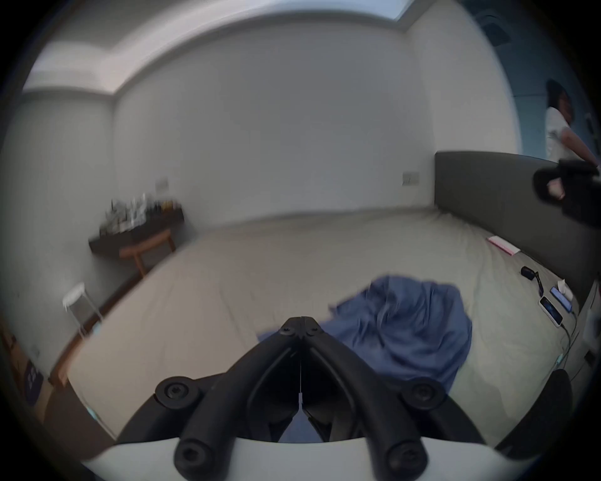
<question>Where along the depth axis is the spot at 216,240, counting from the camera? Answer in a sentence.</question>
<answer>The z-distance from the camera to the spot at 216,240 is 1.061 m.</answer>
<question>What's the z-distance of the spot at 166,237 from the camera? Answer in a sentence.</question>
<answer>In camera coordinates, the spot at 166,237 has a depth of 0.986 m.</answer>
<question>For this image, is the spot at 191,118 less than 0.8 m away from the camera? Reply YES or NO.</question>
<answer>NO</answer>
